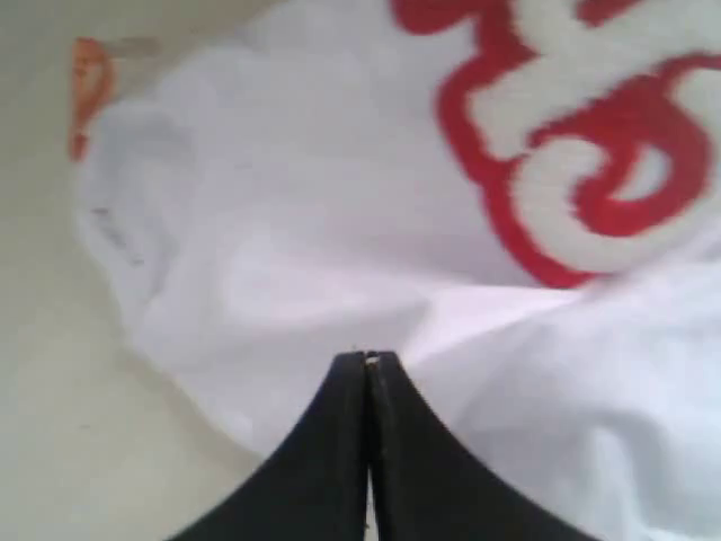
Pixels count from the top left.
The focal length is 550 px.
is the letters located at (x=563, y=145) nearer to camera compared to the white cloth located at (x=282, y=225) Yes
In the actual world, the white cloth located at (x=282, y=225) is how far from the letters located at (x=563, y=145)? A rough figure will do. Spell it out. Twelve centimetres
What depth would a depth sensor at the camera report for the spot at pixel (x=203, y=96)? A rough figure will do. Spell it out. Twenty-seven centimetres
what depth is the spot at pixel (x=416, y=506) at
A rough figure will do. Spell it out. Six centimetres
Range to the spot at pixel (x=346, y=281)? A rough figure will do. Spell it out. Twenty-three centimetres
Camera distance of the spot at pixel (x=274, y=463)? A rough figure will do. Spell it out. Eight centimetres
